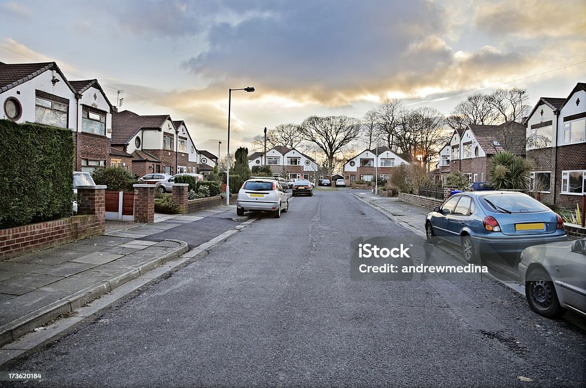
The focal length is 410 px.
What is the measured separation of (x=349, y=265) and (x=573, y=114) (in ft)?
74.3

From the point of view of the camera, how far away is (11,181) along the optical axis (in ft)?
24.3

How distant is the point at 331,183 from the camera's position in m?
77.2

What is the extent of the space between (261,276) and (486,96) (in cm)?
6469

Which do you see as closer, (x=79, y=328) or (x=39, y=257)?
(x=79, y=328)

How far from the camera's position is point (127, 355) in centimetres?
378

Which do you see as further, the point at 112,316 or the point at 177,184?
the point at 177,184

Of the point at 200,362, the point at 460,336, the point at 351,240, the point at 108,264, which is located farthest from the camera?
the point at 351,240

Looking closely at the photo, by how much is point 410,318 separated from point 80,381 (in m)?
3.50

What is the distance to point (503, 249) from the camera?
7.31m

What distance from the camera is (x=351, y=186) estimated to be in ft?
253

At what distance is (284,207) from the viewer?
63.1 ft

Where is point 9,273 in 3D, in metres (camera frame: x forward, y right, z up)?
(6.27, -4.38, -1.23)

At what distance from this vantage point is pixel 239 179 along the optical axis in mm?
29203

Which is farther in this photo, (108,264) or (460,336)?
(108,264)

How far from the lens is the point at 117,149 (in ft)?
121

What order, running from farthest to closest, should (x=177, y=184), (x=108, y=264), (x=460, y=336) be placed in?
(x=177, y=184) > (x=108, y=264) > (x=460, y=336)

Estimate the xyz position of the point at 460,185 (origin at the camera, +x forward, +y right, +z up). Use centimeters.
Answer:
(2161, 895, 44)

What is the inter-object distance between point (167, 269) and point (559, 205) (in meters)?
24.1

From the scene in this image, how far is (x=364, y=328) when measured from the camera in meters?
4.48

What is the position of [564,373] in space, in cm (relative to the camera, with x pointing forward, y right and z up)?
(346, 232, -153)

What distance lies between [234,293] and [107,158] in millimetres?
25479

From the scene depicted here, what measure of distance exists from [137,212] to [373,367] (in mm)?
11017
